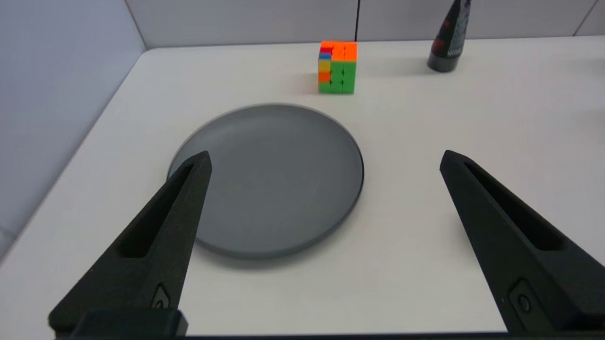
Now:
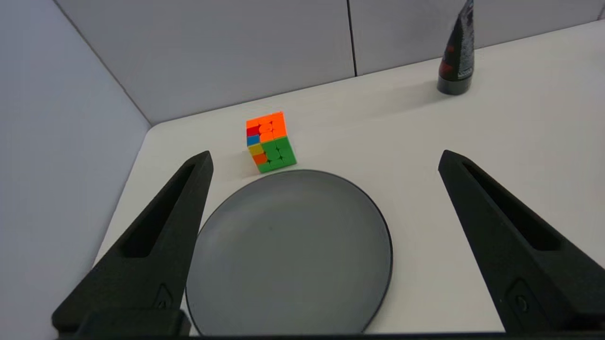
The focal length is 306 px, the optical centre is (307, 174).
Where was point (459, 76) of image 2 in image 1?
[448, 54]
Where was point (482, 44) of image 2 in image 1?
[470, 36]
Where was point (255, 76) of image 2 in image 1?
[261, 20]
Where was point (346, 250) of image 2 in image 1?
[323, 175]
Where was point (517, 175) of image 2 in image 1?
[481, 141]
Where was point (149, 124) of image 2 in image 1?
[145, 47]
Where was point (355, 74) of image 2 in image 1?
[355, 40]
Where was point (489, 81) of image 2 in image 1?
[473, 67]
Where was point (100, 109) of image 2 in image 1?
[101, 14]
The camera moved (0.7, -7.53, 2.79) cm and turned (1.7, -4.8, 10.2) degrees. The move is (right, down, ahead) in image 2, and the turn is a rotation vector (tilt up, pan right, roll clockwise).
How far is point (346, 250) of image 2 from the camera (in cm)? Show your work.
In image 1: (323, 175)
Lens distortion: small
With the camera's turn undone = (323, 175) rotated by (-1.7, 4.8, -10.2) degrees = (349, 179)
Parallax in y = 179 - 250 = -71 px
Pixels from centre = 179 - 174 = 5 px
Depth = (focal length × move down - pixels from centre × move ahead) / parallax = (306 × (-7.53) - 5 × 2.79) / (-71) = (-2304.18 - 13.95) / (-71) = -2318.13 / (-71) = 32.6 cm
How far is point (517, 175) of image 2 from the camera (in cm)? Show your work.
In image 1: (481, 141)
Lens distortion: small
With the camera's turn undone = (481, 141) rotated by (-1.7, 4.8, -10.2) degrees = (507, 115)
Parallax in y = 115 - 175 = -60 px
Pixels from centre = 115 - 174 = -59 px
Depth = (focal length × move down - pixels from centre × move ahead) / parallax = (306 × (-7.53) - (-59) × 2.79) / (-60) = (-2304.18 - (-164.61)) / (-60) = -2139.57 / (-60) = 35.7 cm
